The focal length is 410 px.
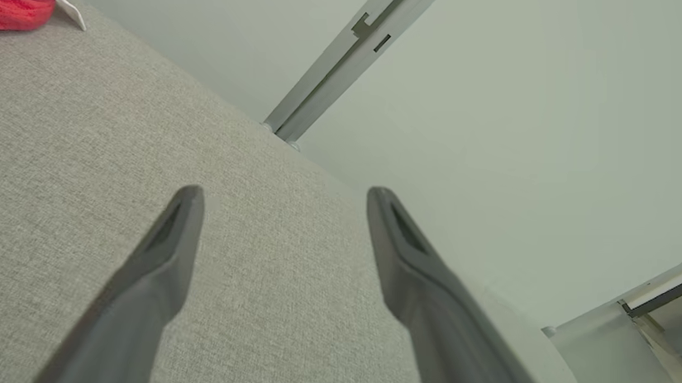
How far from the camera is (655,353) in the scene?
3.968 meters

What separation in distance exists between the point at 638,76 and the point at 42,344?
92.5 cm

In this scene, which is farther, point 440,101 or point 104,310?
point 440,101

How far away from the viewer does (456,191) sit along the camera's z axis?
2.912 feet

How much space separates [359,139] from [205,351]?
24.29 inches

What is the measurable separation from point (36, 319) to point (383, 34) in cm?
63.7

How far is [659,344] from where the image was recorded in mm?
4070

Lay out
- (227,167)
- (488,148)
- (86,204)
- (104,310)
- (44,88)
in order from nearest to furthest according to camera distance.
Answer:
1. (104,310)
2. (86,204)
3. (44,88)
4. (227,167)
5. (488,148)

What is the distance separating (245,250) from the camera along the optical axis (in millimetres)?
277

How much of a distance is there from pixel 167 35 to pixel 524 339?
70.6 centimetres

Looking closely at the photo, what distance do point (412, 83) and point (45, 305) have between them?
2.190 feet

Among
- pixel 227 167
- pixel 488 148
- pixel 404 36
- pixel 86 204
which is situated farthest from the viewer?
pixel 488 148

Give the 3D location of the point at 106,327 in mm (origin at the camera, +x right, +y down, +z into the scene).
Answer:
(-38, 22, 60)

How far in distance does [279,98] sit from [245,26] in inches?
5.51

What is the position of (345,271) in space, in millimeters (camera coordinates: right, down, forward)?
(3, 68, 353)

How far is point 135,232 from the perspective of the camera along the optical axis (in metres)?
0.221

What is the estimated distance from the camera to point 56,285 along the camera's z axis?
0.172 meters

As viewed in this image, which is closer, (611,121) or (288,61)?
(288,61)

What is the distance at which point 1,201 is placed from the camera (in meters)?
0.173

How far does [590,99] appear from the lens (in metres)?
0.784

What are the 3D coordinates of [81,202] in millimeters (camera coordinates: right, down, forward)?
(-145, 7, 205)

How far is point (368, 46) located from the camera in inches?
26.79

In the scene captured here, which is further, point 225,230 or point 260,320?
point 225,230
